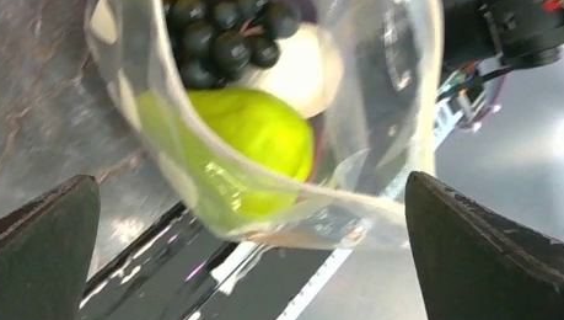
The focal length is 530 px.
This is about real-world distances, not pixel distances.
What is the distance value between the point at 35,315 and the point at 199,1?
0.616 ft

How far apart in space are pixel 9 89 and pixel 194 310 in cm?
19.4

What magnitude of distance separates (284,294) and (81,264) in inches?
12.15

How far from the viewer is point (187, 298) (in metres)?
0.379

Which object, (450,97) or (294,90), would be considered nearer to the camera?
(294,90)

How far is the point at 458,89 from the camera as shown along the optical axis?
583 millimetres

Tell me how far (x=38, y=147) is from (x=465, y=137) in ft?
1.440

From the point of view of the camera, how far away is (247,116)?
0.232 meters

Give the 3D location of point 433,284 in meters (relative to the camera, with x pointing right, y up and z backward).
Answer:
(0.036, -0.030, -0.132)

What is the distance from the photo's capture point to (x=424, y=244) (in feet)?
0.447

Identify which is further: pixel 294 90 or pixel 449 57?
pixel 449 57

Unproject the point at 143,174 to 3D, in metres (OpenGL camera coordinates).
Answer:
(-0.097, -0.010, -0.368)

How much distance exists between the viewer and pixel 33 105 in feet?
1.071

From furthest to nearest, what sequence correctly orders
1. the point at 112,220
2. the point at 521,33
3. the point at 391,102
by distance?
the point at 521,33, the point at 112,220, the point at 391,102

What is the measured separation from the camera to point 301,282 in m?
0.439

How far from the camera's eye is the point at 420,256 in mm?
140

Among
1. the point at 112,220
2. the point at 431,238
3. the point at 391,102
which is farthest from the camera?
the point at 112,220

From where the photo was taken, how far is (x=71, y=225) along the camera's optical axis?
0.126 m

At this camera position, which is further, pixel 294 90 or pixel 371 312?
pixel 371 312

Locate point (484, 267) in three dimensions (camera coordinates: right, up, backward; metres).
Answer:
(0.037, -0.020, -0.101)

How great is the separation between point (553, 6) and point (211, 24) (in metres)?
0.153

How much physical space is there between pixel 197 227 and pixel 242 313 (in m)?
0.074

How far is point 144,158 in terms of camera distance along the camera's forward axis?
36.9 centimetres
